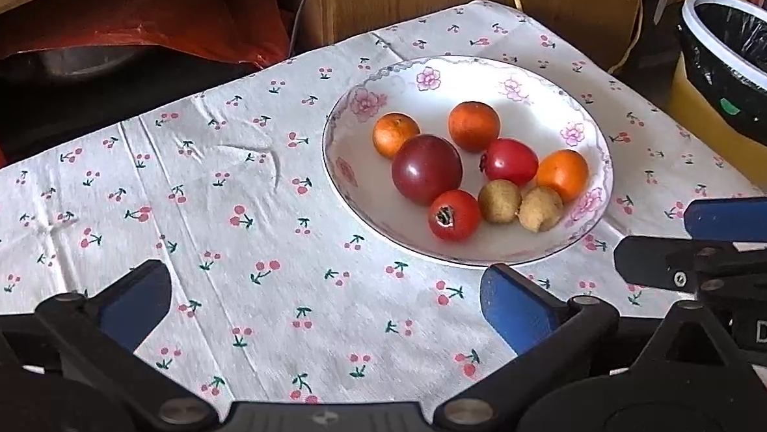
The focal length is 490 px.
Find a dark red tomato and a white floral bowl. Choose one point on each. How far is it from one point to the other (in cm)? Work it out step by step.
Dark red tomato: at (453, 217), depth ≈ 25.0 cm
White floral bowl: at (540, 115), depth ≈ 32.1 cm
Gap across the image ≈ 10.6 cm
Depth gap = 32.1 - 25.0 = 7.1 cm
Straight-line distance = √(gap across the image² + depth gap²) = √(10.6² + 7.1²) = 12.8 cm
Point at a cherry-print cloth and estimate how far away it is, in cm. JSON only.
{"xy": [294, 303], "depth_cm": 25.1}
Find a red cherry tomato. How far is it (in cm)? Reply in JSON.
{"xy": [507, 158], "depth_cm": 27.6}
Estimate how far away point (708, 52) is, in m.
0.429
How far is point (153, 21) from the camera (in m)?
0.407
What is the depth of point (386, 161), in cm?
31.3
